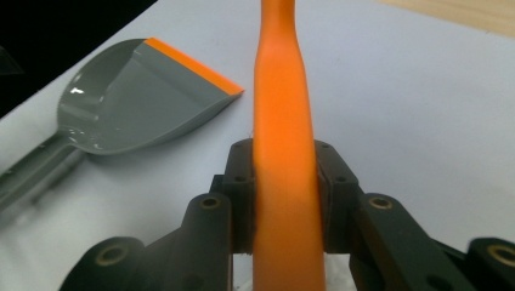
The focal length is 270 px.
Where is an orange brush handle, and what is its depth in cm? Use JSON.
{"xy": [288, 249], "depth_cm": 7.6}
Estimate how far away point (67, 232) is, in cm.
23.7
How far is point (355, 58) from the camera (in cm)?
25.7
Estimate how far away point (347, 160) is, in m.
0.209
